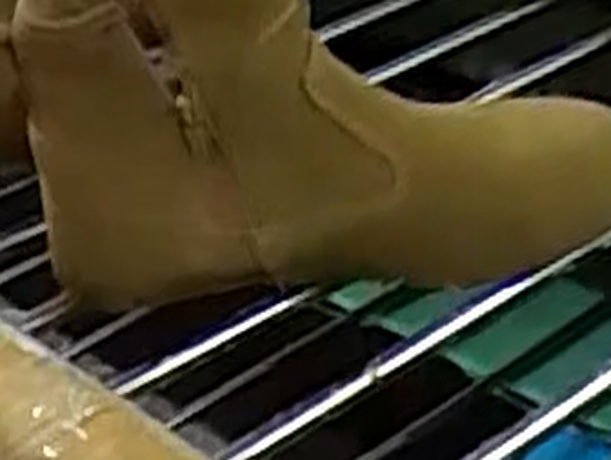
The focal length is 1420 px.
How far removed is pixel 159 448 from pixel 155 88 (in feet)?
0.51

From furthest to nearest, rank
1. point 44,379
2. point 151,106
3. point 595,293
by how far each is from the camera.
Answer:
point 595,293, point 151,106, point 44,379

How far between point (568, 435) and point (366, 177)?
16.43 inches

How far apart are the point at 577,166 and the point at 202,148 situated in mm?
161

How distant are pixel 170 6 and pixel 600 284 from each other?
574 mm

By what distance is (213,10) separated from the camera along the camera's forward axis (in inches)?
21.60

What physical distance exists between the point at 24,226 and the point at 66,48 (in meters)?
0.13

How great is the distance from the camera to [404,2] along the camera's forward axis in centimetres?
92.5

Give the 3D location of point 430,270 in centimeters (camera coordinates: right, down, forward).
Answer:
(5.9, 1.9, 67.3)

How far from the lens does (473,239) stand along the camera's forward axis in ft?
2.13

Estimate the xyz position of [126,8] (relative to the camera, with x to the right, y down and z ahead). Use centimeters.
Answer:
(-6.8, -8.4, 54.7)

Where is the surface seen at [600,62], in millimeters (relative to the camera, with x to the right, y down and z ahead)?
(170, -96, 835)

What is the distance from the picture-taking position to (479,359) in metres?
1.06

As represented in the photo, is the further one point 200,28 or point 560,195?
point 560,195

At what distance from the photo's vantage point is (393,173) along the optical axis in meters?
0.61

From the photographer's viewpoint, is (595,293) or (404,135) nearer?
(404,135)

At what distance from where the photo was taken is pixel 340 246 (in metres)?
0.65

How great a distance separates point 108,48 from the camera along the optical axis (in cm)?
56.2

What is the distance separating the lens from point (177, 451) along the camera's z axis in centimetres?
47.4

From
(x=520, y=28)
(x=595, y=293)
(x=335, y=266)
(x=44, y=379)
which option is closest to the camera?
(x=44, y=379)

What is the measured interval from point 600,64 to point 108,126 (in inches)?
13.82

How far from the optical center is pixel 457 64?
90.7 cm
